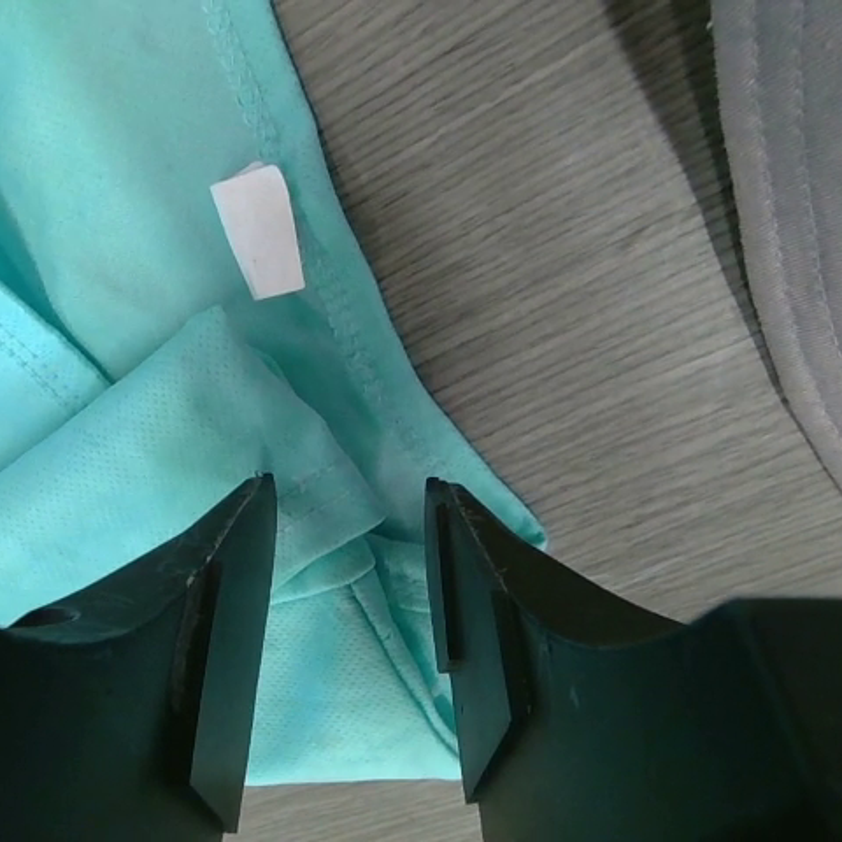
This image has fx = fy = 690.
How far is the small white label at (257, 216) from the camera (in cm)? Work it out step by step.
Actual span ~ 2.6 cm
Opposite edges: (242, 171), (285, 293)
Span in the image = sqrt((285 - 242)**2 + (293 - 171)**2) = 129 px
Distance from the camera = focal length * actual span / span in the image = 690 * 2.6 / 129 = 13.9 cm
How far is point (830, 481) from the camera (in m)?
0.151
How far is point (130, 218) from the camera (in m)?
0.150
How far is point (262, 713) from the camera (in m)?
0.163
